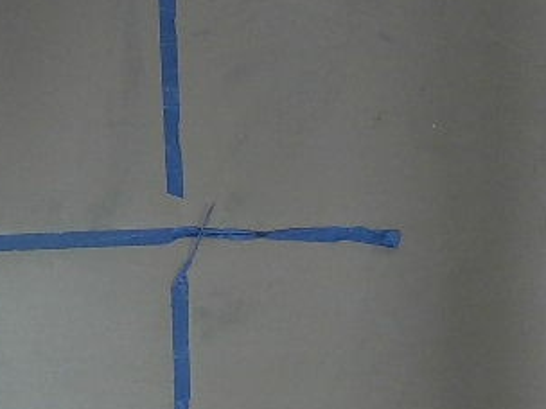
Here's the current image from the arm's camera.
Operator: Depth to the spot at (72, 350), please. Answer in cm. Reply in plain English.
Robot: I'd say 48.9 centimeters.
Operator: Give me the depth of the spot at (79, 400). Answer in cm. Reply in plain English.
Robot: It's about 49.0 centimeters away.
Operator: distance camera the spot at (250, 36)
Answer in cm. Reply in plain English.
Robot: The depth is 49.8 centimeters.
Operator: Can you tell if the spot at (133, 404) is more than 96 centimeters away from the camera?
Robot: no
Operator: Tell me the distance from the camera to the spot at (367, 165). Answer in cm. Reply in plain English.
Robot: Somewhere near 51.0 centimeters.
